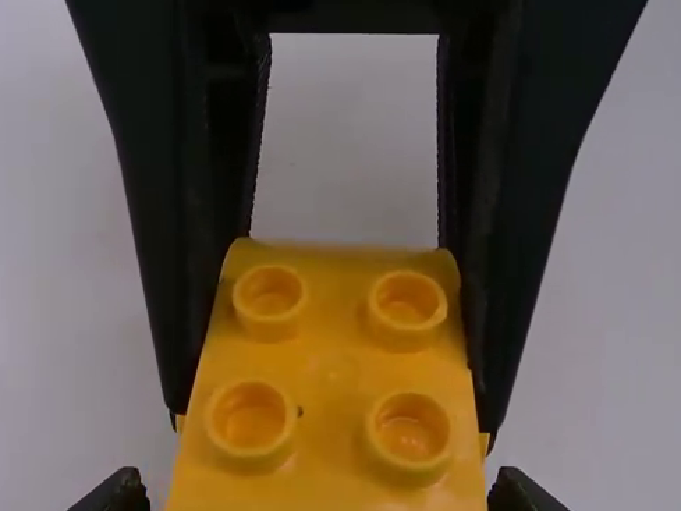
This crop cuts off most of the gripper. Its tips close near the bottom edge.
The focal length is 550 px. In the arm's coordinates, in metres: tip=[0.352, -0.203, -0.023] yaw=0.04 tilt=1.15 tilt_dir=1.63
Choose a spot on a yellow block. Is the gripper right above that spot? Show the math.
Yellow block: at (327, 507)
Going straight down, the gripper lands at: (309, 501)
Error right in the image ≈ 0.003 m
Error up in the image ≈ -0.013 m
Image right, in the arm's axes = (cos(yaw), sin(yaw)) = (cos(0.04), sin(0.04)) = (0.999, 0.040)
Image up, in the arm's axes = (-sin(yaw), cos(yaw)) = (-0.040, 0.999)
Move = error right · image right + error up · image up = 0.003 · (0.999, 0.040) + (-0.013) · (-0.040, 0.999) = (0.004, -0.013) m
Target = tip + move = (0.352, -0.203) + (0.004, -0.013) = (0.356, -0.216) m
Length of the move = √(0.004² + (-0.013)²) = 0.014 m
Lined up (within 0.02 m)? 0.014 < 0.02, so yes
